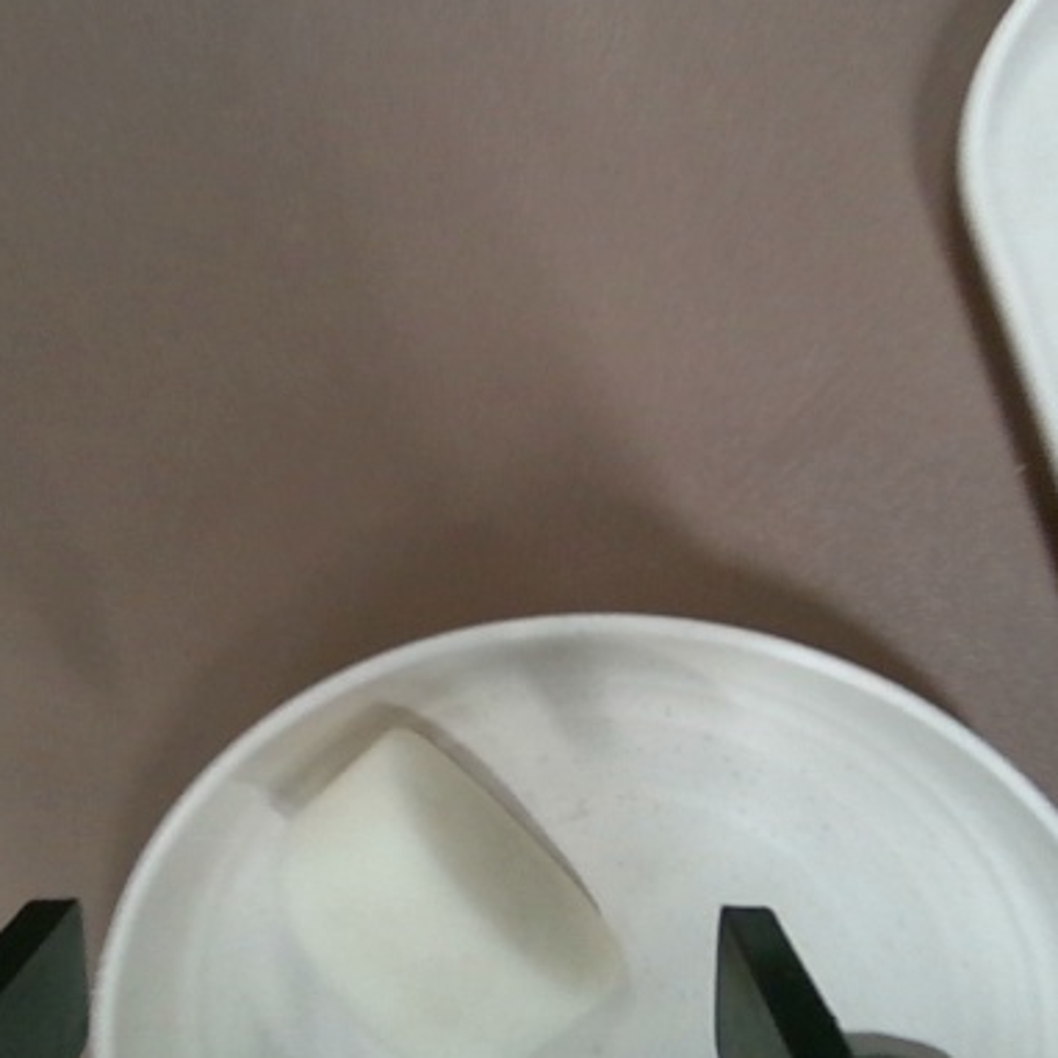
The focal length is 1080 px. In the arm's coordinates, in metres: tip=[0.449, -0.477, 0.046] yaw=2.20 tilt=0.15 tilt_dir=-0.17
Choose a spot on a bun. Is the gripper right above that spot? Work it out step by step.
Bun: pixel (447, 895)
Where the gripper would land: (443, 830)
Offset right in the picture: about 0.001 m
Offset up in the picture: about -0.012 m
Picture right, in the arm's axes = (cos(yaw), sin(yaw)) = (cos(2.20), sin(2.20)) = (-0.589, 0.808)
Picture up, in the arm's axes = (-sin(yaw), cos(yaw)) = (-0.808, -0.589)
Move = offset right * picture right + offset up * picture up = 0.001 * (-0.589, 0.808) + (-0.012) * (-0.808, -0.589) = (0.009, 0.008) m
New position = tip + move = (0.449, -0.477) + (0.009, 0.008) = (0.458, -0.469) m
Distance to move = sqrt(0.009^2 + 0.008^2) = 0.012 m
Lined up (within 0.02 m)? 0.012 < 0.02, so yes
